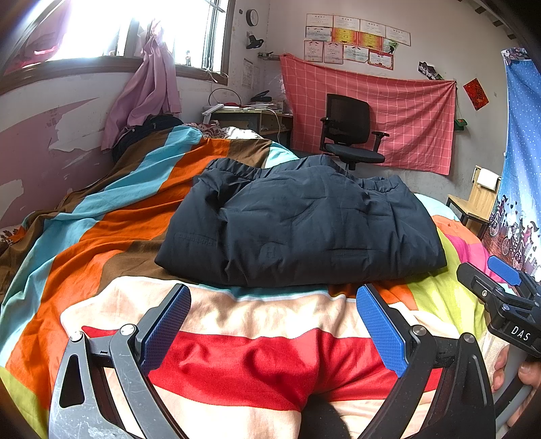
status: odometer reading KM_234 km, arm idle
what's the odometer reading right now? KM_234 km
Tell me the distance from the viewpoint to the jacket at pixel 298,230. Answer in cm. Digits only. 28.6
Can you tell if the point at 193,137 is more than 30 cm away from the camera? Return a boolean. True
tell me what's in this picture a dark puffy jacket is spread out on a bed with a colorful striped blanket, with a black office chair, a red checked cloth on the wall and a bright window behind it, and gripper jaws in the foreground.
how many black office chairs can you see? there's one black office chair.
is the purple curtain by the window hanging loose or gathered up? gathered up
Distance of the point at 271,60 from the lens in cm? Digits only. 160.6
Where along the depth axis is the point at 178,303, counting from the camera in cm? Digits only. 9.2
